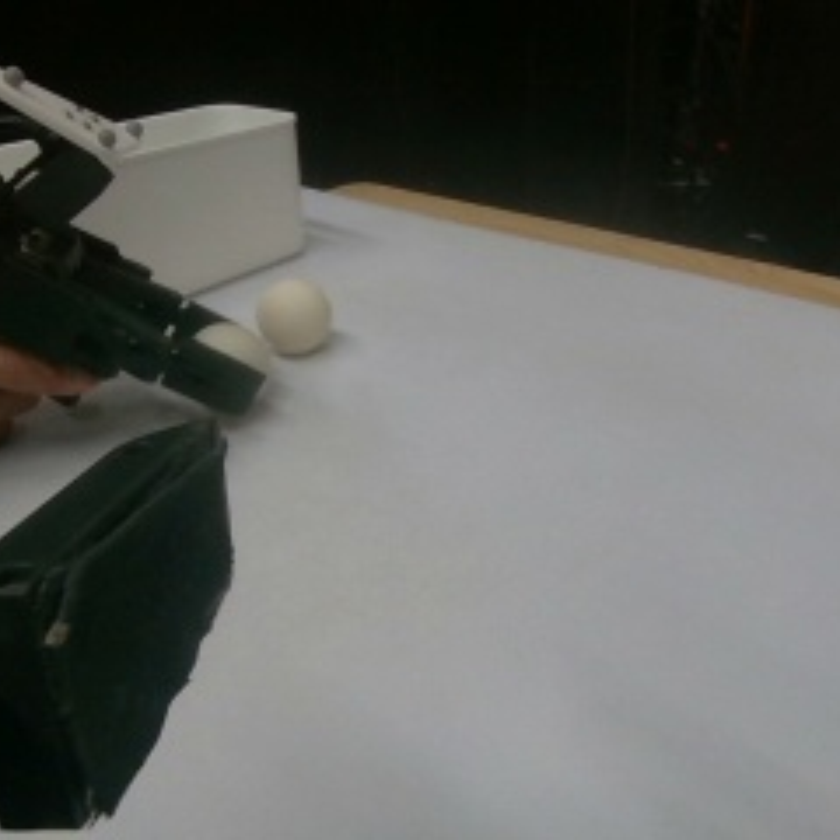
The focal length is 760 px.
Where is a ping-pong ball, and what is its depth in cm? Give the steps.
Location: (292, 313)
Endpoints: (294, 281), (294, 355)
Size in pixels = 355 − 281 = 74 px
Actual size ≈ 3.9 cm
Distance = focal length × actual size / size in pixels = 760 × 3.9 / 74 = 40.1 cm
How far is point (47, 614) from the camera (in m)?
0.06
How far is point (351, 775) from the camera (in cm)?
20.5
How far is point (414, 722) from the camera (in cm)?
21.8
